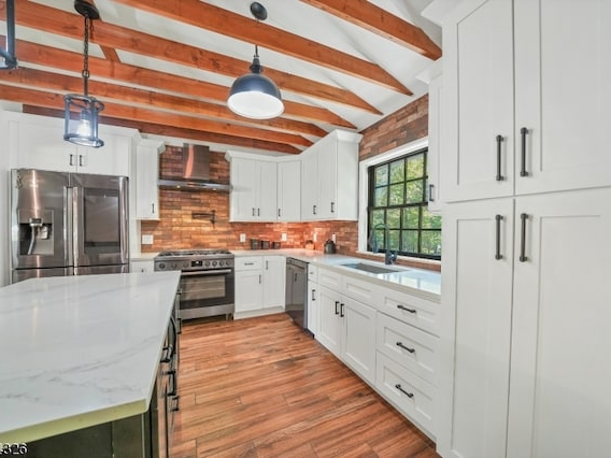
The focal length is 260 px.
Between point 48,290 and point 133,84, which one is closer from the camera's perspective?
point 48,290

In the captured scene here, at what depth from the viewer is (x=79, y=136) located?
1648 millimetres

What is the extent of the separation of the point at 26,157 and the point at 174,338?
117 inches

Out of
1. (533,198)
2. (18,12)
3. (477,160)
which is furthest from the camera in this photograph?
(18,12)

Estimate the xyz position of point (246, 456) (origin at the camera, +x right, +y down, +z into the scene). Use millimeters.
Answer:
(-334, 1300, 1512)

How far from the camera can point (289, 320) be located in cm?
370

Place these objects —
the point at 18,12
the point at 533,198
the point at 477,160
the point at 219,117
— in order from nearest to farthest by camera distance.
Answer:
the point at 533,198, the point at 477,160, the point at 18,12, the point at 219,117

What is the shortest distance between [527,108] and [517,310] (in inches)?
32.7

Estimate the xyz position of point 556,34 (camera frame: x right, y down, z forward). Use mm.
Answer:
(936, -723, 955)

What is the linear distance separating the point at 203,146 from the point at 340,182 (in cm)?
212

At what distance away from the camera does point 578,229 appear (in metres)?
0.91

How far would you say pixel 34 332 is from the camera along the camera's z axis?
0.95 meters

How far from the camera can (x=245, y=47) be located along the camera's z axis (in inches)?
95.5

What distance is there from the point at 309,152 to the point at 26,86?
3034 millimetres

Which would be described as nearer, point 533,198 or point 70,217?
point 533,198

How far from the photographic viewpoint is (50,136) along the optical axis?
9.53 feet

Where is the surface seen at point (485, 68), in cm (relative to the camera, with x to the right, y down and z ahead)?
(84, -75, 120)

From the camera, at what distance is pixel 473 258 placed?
4.10 ft

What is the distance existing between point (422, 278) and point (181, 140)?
12.5ft

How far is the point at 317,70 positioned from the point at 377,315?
2.35 metres

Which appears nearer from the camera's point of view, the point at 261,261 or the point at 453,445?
the point at 453,445

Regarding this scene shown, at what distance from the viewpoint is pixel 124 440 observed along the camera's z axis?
2.14ft

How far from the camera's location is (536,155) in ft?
3.34
